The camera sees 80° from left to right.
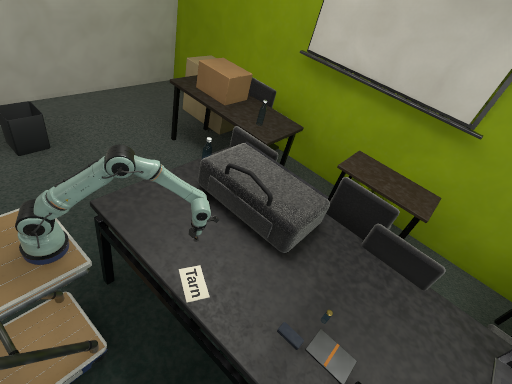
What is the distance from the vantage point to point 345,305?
172.1cm

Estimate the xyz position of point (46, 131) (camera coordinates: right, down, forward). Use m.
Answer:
(-2.124, -0.613, 3.081)

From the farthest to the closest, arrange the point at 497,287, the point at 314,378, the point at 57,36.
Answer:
the point at 57,36 → the point at 497,287 → the point at 314,378

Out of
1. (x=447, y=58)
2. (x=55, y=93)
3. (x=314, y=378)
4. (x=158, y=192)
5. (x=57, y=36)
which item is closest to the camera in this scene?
(x=314, y=378)

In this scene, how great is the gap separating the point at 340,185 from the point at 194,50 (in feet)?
11.41

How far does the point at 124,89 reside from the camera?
4.55m

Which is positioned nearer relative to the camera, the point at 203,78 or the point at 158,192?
the point at 158,192

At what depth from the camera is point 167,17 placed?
449.3cm

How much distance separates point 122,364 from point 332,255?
1.49 m

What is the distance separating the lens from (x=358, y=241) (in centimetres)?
214.6

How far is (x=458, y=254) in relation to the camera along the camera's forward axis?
3.25 m

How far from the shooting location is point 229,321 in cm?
149.5

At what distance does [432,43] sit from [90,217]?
3375 mm

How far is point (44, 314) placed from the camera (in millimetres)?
1871

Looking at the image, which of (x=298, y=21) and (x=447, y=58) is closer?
(x=447, y=58)

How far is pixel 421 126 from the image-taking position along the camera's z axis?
3.02 meters

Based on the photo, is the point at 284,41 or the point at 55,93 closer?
the point at 284,41

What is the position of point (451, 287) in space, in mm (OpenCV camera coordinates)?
(1961, 958, 3048)

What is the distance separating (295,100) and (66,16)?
9.408 feet

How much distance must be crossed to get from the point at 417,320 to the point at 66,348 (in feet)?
6.30

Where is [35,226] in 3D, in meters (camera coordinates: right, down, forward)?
(-0.823, 0.129, 1.135)

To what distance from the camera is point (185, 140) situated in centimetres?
391.1

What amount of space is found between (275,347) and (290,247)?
22.75 inches
